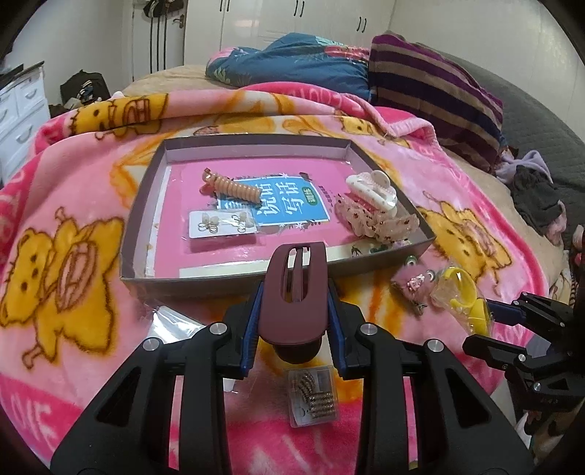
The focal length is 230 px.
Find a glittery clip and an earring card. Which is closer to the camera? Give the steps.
Glittery clip: at (372, 196), depth ~ 26.5 cm
Earring card: at (223, 224), depth ~ 20.8 cm
Compare the depths: 20.8 < 26.5
Closer: earring card
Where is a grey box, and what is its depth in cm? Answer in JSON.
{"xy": [234, 281], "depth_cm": 15.1}
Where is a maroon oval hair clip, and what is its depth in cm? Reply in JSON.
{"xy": [294, 288], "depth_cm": 11.5}
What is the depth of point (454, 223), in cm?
31.4
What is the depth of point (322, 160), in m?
0.356
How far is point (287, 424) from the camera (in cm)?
11.6
